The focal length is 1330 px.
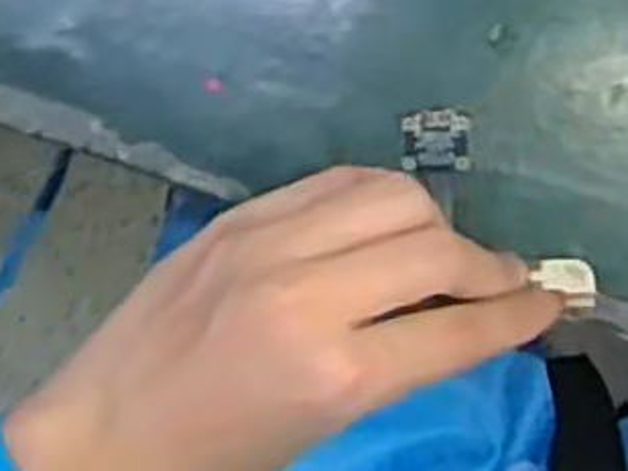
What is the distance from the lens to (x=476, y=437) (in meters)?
0.53

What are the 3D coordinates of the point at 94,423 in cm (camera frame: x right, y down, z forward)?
(-6.3, 5.4, 37.8)

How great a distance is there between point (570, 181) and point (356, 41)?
8.0 cm

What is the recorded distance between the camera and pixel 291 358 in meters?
0.35

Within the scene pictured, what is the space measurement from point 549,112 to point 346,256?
0.312 ft

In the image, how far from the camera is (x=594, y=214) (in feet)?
1.37

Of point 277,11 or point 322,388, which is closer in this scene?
point 322,388

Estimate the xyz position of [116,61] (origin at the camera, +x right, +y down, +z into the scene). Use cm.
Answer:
(-6.3, -5.5, 42.5)

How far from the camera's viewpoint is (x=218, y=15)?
427 millimetres

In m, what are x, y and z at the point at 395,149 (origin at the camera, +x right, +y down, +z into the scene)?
(0.025, -0.027, 0.419)

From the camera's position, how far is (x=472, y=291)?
1.262 feet

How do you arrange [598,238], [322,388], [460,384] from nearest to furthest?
[322,388]
[598,238]
[460,384]

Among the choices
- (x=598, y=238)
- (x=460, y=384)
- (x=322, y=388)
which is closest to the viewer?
(x=322, y=388)

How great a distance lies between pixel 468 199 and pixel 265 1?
0.09 metres

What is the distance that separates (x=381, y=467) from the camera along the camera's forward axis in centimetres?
53.0

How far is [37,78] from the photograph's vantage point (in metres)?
0.42

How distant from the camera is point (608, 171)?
415mm

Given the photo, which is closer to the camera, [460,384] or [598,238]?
[598,238]

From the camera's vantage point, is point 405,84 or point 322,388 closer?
point 322,388

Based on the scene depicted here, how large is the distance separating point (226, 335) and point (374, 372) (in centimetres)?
4.2

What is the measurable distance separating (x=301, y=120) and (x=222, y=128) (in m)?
0.03

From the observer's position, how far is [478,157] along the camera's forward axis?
1.369ft
